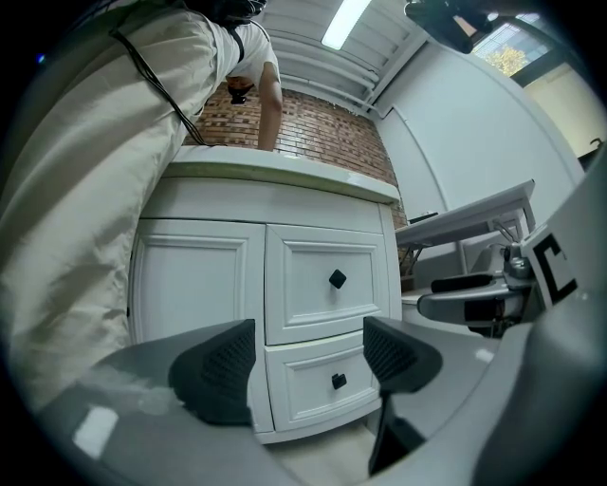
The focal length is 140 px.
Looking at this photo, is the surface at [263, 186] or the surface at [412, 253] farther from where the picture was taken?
The surface at [412, 253]
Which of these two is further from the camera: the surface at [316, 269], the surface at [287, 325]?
The surface at [316, 269]
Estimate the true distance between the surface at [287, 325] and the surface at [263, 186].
Approximately 27 centimeters
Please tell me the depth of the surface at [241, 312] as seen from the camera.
Approximately 21 centimeters
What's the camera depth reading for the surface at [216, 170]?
Approximately 23 centimeters
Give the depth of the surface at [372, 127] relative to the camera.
Approximately 131 centimeters
